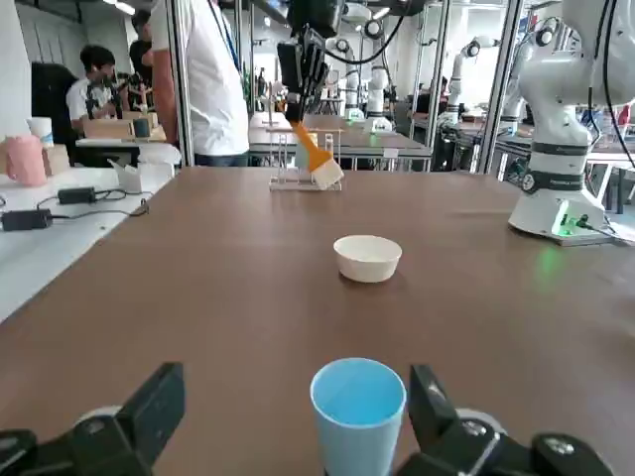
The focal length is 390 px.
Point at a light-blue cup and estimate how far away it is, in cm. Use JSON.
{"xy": [358, 394], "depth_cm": 33.6}
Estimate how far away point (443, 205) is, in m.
1.091
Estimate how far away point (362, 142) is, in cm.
230.8
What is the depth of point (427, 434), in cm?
11.2
